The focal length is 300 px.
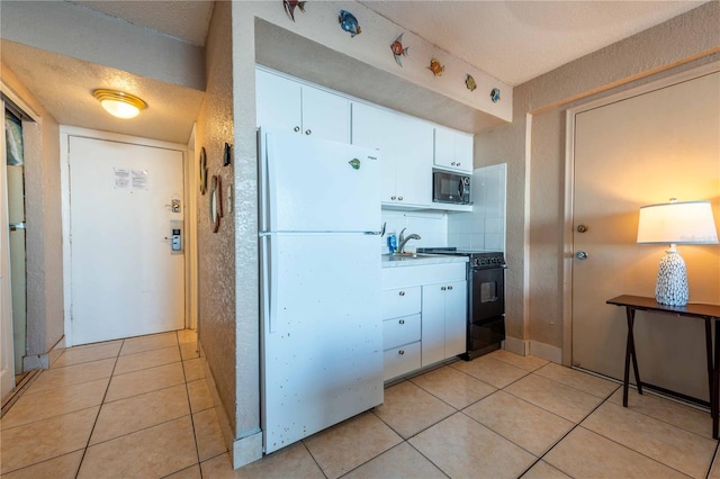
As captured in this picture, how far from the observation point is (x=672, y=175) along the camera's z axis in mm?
1952

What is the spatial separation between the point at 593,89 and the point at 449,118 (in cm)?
105

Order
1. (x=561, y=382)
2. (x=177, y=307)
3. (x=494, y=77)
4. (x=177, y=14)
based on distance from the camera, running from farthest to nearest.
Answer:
(x=177, y=307)
(x=494, y=77)
(x=561, y=382)
(x=177, y=14)

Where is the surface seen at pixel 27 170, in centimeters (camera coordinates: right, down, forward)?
(-257, -53, 228)

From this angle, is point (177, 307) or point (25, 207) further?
point (177, 307)

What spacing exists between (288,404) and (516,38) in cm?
271

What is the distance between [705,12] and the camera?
1737 mm

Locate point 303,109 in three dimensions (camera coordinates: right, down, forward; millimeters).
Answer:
(-387, -884, 2010)

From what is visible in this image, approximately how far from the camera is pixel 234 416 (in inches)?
55.5

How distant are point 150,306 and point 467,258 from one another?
327 centimetres

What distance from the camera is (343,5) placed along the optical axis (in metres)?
1.74

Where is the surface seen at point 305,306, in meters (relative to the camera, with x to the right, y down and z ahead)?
(-0.28, 0.35, 1.52)

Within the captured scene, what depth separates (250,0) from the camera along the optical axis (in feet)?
4.73

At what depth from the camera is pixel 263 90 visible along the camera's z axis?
1865 millimetres

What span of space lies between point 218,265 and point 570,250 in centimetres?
266

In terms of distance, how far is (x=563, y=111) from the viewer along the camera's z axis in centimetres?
248

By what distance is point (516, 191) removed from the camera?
274cm

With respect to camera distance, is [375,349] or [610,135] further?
[610,135]

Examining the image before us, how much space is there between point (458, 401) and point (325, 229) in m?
1.42

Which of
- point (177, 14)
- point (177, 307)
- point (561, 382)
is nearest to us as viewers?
point (177, 14)

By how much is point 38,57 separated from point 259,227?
5.46 feet

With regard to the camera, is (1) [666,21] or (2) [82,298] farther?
(2) [82,298]

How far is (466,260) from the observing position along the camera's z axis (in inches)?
99.7
